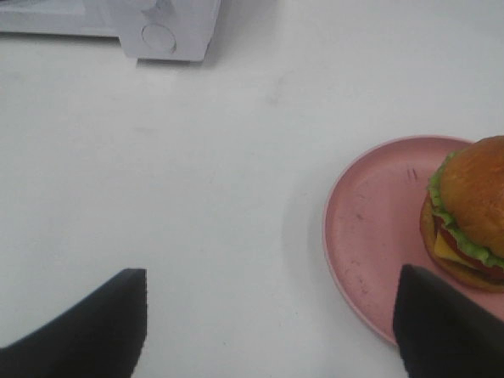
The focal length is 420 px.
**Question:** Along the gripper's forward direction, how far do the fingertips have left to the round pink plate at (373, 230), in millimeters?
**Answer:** 236 millimeters ahead.

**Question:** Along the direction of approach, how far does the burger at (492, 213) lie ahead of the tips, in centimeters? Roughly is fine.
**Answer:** Something like 16 centimeters.

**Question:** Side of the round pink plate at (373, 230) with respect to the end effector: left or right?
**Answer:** From what I can see, right.

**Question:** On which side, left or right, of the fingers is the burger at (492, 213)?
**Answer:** Hmm, right.

